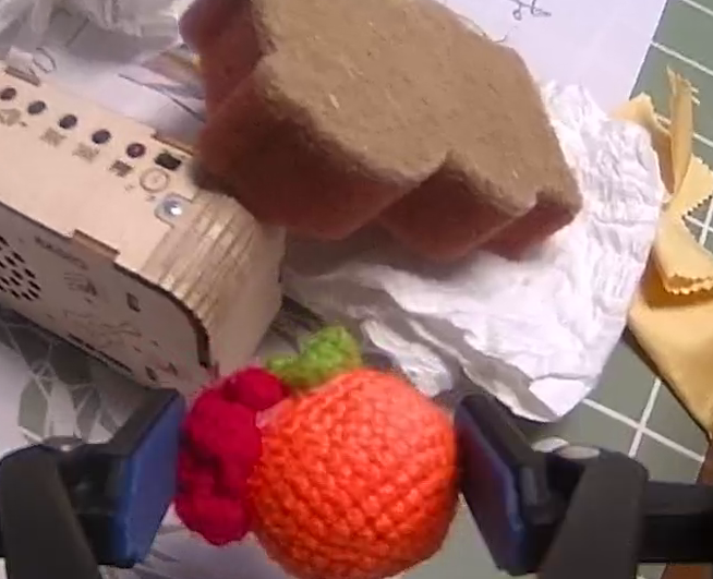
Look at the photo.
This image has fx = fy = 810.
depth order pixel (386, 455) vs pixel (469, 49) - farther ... pixel (469, 49)
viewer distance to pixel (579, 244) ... 10.3 inches
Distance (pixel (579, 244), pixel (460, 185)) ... 2.8 inches
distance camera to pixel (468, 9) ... 13.9 inches
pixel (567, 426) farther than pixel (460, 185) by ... 1.9 inches
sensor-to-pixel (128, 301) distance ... 7.6 inches
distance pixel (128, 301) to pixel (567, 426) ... 5.6 inches
